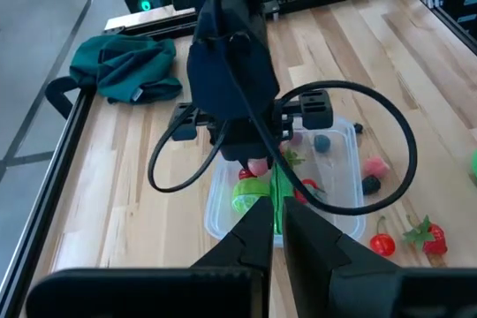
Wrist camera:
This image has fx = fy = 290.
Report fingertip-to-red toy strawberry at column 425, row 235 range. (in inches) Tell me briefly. roughly 11.1 in
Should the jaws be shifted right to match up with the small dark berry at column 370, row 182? yes
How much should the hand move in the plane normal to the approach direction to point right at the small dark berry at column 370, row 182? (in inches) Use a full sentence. It's 5.4 in right and 3.8 in down in the gripper's frame.
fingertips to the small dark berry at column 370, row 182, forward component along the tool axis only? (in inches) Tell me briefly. 9.5 in or so.
